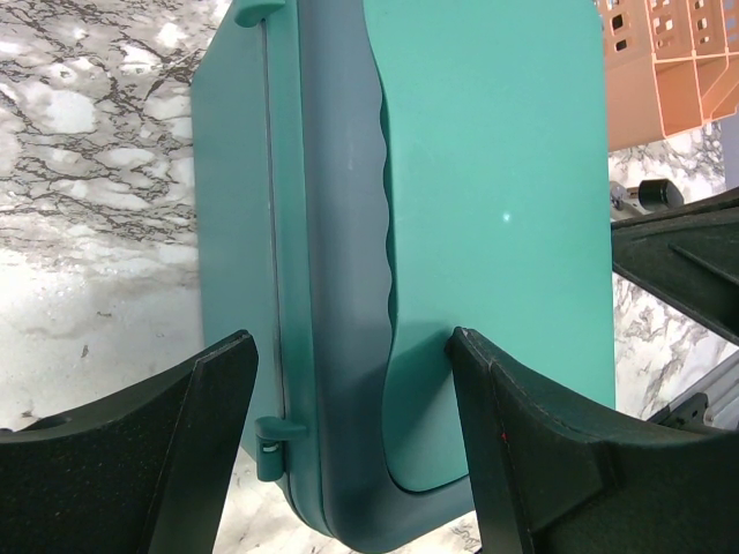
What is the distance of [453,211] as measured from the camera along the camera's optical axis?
0.15m

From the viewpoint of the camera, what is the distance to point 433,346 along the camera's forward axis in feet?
0.47

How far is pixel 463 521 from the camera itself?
1.197ft

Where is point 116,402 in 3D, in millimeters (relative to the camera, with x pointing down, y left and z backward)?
(23, 49, -86)

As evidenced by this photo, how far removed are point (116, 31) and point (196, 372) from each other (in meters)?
0.21

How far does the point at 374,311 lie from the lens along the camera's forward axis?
0.429 ft

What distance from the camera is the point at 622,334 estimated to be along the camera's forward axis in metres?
0.50

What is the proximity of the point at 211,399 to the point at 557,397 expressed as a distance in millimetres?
77

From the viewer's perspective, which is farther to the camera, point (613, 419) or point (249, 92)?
point (249, 92)

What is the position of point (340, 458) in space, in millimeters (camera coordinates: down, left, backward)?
(49, 9, -127)

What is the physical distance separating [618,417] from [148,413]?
0.270 ft

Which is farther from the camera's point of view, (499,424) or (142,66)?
(142,66)

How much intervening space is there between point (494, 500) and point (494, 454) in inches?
0.42

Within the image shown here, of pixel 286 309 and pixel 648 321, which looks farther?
pixel 648 321

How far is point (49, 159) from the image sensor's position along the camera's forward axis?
0.21m

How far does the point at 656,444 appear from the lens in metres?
0.04

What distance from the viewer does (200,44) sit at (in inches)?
9.90

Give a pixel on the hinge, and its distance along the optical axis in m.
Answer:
(271, 444), 0.140 m
